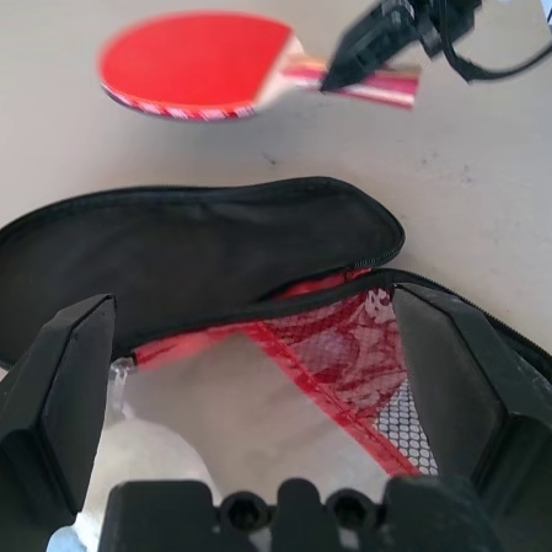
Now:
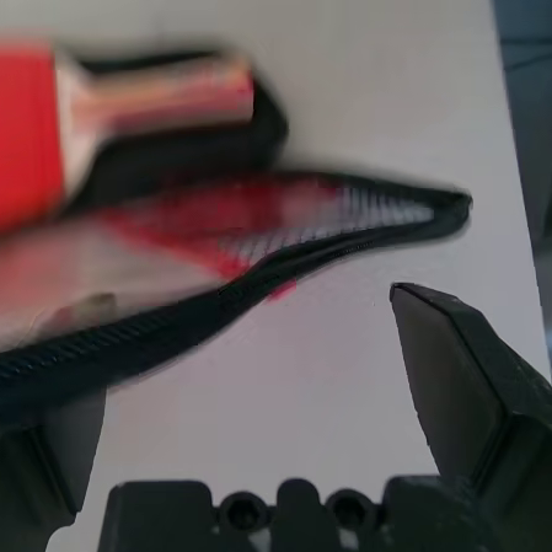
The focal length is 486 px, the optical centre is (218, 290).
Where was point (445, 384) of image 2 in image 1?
on the gripper
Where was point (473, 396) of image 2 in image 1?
on the gripper
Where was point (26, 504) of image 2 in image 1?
on the gripper
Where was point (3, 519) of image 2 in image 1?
on the gripper
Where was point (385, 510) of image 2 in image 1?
on the gripper
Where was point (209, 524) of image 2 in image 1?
on the gripper
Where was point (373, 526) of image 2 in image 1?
on the gripper
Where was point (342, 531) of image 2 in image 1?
on the gripper
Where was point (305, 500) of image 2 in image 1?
on the gripper
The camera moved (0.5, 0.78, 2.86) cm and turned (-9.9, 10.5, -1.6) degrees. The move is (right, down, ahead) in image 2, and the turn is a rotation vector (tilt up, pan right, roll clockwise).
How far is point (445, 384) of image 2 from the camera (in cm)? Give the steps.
Match in image 1: it moves with the camera, so can't triangulate
Depth by eye ≈ 9.2 cm
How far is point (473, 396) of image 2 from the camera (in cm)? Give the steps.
Match in image 1: it moves with the camera, so can't triangulate
Depth by eye ≈ 8.1 cm
